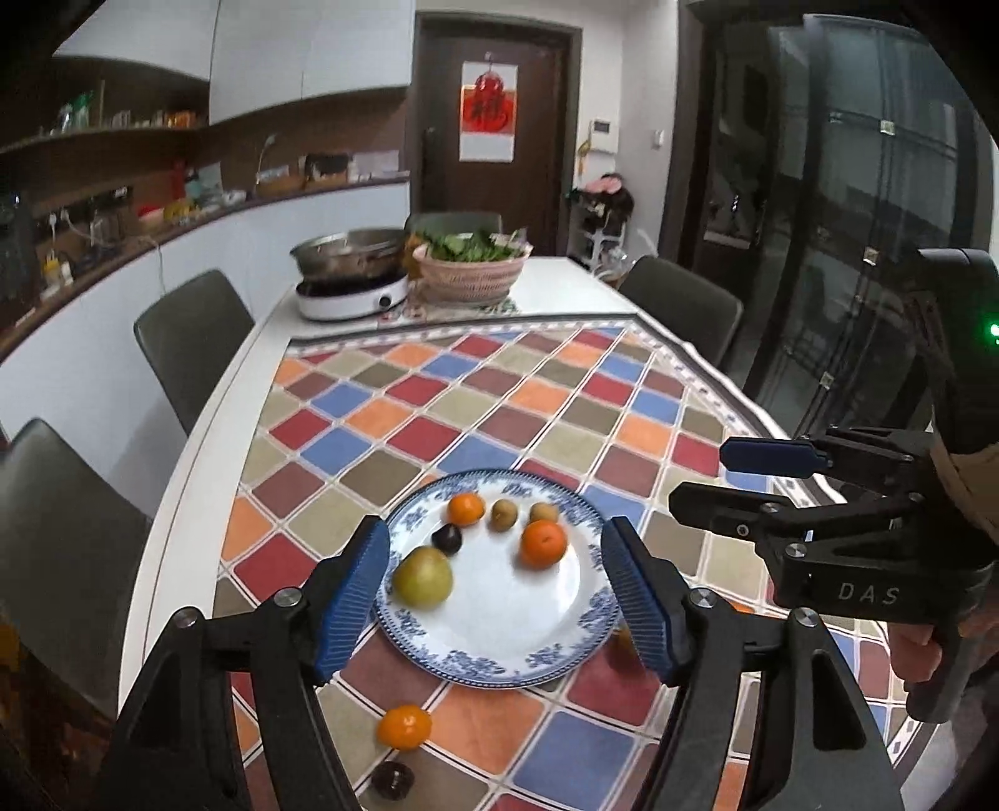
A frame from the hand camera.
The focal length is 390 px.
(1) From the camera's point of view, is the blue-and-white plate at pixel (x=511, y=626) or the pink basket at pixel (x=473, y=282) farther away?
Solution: the pink basket
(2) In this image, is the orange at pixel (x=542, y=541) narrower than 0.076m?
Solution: yes
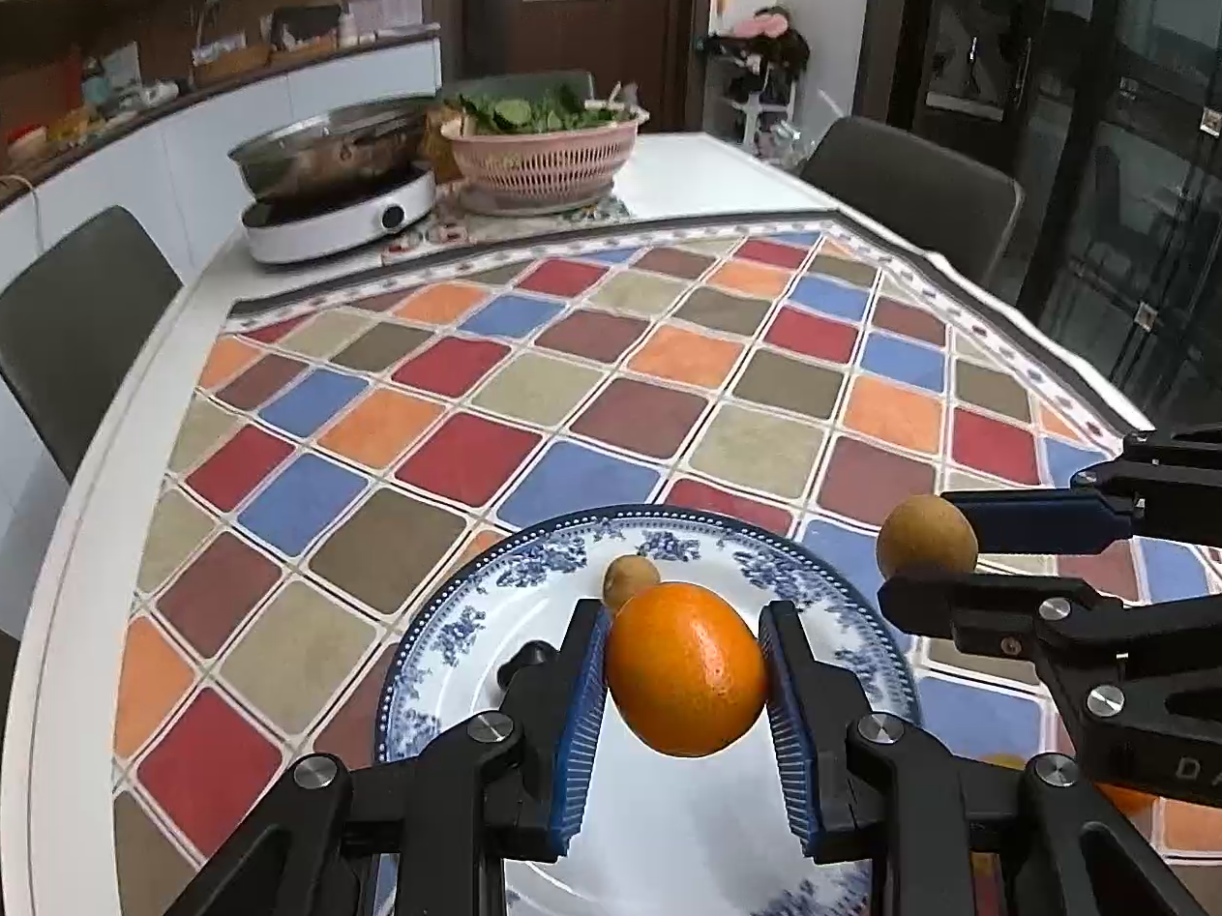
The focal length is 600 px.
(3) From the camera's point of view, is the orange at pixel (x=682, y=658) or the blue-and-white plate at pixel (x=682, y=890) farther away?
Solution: the blue-and-white plate
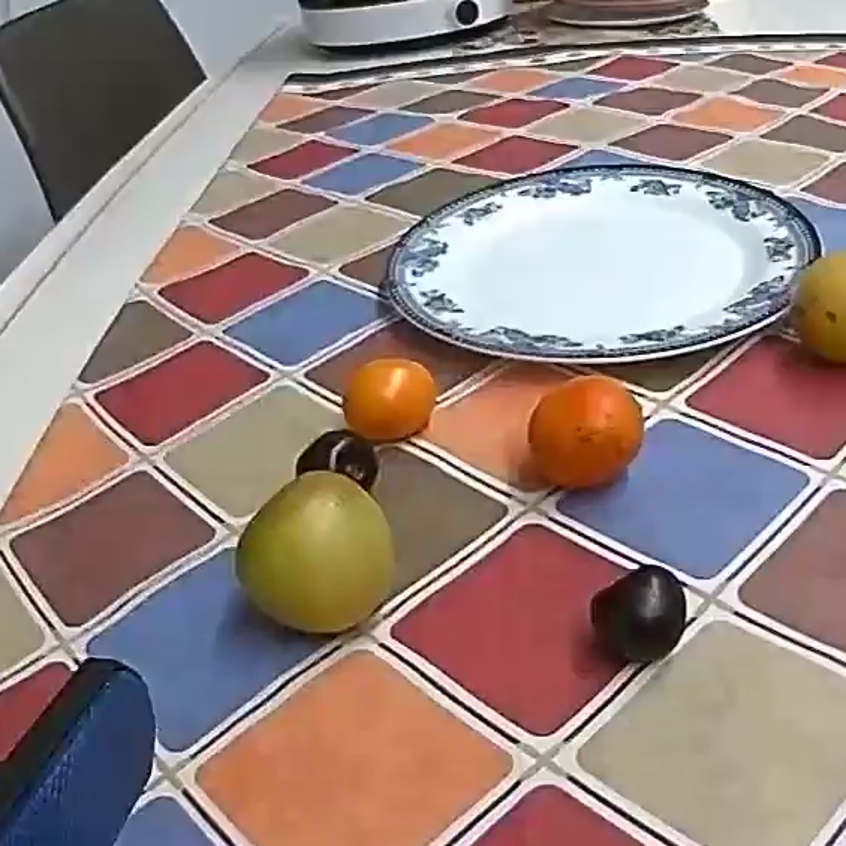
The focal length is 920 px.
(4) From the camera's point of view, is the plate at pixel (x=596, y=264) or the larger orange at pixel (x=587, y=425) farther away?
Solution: the plate
